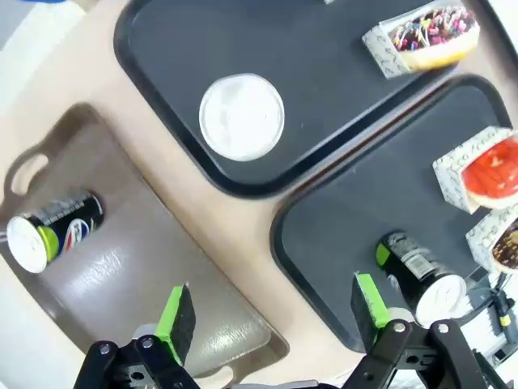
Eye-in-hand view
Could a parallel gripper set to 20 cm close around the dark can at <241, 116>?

Yes

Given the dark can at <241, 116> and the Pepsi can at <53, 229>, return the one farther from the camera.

The dark can

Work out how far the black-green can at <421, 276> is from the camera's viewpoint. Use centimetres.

About 21.9 cm

